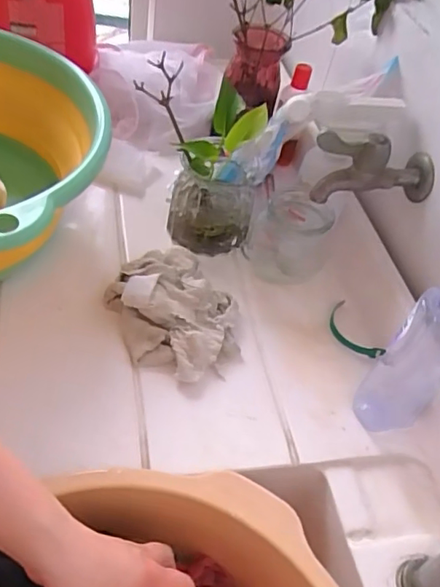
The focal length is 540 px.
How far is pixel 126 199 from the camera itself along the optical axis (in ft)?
2.325

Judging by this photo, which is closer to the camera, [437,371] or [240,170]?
[437,371]

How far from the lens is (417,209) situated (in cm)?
60.3

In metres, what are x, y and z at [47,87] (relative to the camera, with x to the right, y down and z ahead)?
(-0.198, -0.235, 0.621)

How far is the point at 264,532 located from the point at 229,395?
136mm

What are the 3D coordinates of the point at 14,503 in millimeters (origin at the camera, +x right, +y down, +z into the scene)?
(-125, 128, 317)

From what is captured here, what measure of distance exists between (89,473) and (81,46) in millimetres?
591

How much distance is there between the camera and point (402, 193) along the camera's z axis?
59.8cm

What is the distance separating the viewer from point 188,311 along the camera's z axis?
54.8cm

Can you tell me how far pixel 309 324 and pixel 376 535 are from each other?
224 mm

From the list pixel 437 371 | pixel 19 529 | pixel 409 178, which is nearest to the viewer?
pixel 19 529

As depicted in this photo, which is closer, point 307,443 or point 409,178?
point 307,443

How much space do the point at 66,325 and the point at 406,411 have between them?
0.346 metres

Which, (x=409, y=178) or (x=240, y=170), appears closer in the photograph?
(x=409, y=178)

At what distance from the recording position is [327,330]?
1.986 feet

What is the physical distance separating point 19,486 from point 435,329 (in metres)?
0.321

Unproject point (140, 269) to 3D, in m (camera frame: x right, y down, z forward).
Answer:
(-0.085, -0.024, 0.569)

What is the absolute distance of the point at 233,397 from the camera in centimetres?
52.4

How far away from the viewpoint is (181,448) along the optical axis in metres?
0.483

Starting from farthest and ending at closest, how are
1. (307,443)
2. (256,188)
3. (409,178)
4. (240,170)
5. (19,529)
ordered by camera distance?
(256,188) → (240,170) → (409,178) → (307,443) → (19,529)

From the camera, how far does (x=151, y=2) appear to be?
40.76 inches

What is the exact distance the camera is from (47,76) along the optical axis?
62.0 cm

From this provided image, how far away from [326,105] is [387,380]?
0.974ft
